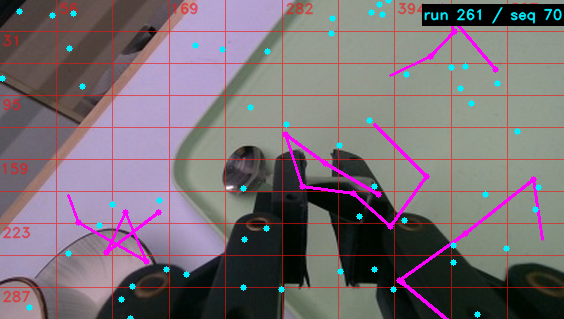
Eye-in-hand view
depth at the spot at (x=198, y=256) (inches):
8.2
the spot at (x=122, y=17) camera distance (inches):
48.3
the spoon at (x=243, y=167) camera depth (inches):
8.1
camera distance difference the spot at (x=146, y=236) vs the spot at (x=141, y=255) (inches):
1.5
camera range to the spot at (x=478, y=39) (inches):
7.0
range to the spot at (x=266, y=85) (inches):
9.9
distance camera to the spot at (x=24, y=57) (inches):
42.3
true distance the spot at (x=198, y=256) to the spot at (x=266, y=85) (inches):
5.5
